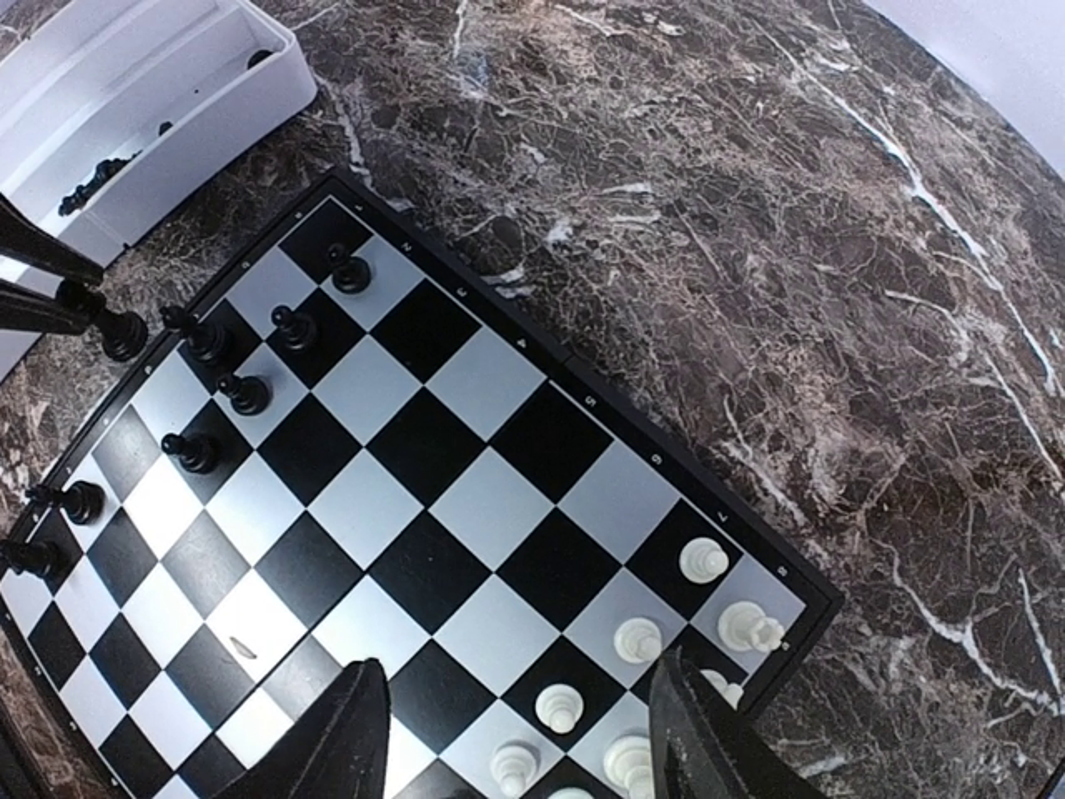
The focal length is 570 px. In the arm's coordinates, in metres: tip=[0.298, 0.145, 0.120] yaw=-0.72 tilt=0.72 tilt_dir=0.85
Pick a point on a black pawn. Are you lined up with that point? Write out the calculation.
Black pawn: at (250, 395)
Going straight down, the gripper lands at: (521, 629)
Gap right in the picture ≈ -0.102 m
Gap up in the picture ≈ 0.082 m
Picture right, in the arm's axes = (cos(yaw), sin(yaw)) = (cos(-0.72), sin(-0.72)) = (0.752, -0.659)
Picture up, in the arm's axes = (-sin(yaw), cos(yaw)) = (0.659, 0.752)
Move = gap right × picture right + gap up × picture up = -0.102 × (0.752, -0.659) + 0.082 × (0.659, 0.752) = (-0.023, 0.129) m
Goal = tip + move = (0.298, 0.145) + (-0.023, 0.129) = (0.275, 0.274) m
Distance to move = √((-0.023)² + 0.129²) = 0.131 m
Lined up (within 0.02 m)? 0.131 ≥ 0.02, so no
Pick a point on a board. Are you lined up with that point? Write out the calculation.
Board: at (445, 506)
Going straight down, the gripper lands at: (521, 629)
Gap right in the picture ≈ -0.026 m
Gap up in the picture ≈ 0.042 m
Picture right, in the arm's axes = (cos(yaw), sin(yaw)) = (cos(-0.72), sin(-0.72)) = (0.752, -0.659)
Picture up, in the arm's axes = (-sin(yaw), cos(yaw)) = (0.659, 0.752)
Move = gap right × picture right + gap up × picture up = -0.026 × (0.752, -0.659) + 0.042 × (0.659, 0.752) = (0.008, 0.049) m
Goal = tip + move = (0.298, 0.145) + (0.008, 0.049) = (0.306, 0.194) m
Distance to move = √(0.008² + 0.049²) = 0.050 m
Lined up (within 0.02 m)? 0.050 ≥ 0.02, so no
